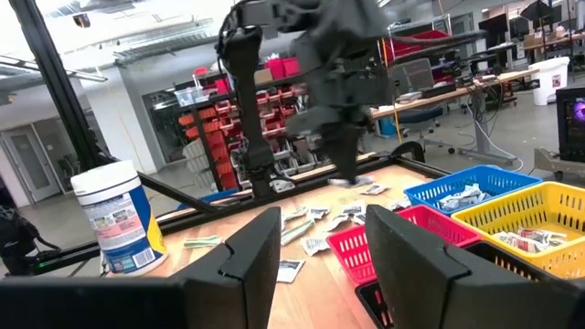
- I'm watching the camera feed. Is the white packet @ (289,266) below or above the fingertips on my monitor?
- The white packet @ (289,266) appears below the fingertips in the image.
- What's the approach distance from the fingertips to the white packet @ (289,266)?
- Roughly 28 cm ahead of the tips.
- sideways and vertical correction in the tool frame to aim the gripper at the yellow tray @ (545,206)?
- Move 32 cm right and 13 cm down.
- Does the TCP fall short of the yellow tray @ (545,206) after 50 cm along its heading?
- no
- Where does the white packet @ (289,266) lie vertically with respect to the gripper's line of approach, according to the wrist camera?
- Shift 25 cm down to line up.
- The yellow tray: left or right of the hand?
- The yellow tray? right.
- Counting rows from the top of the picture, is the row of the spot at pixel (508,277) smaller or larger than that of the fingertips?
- The row number is larger for the spot at pixel (508,277).
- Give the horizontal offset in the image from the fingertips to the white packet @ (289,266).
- That's 2 cm left.
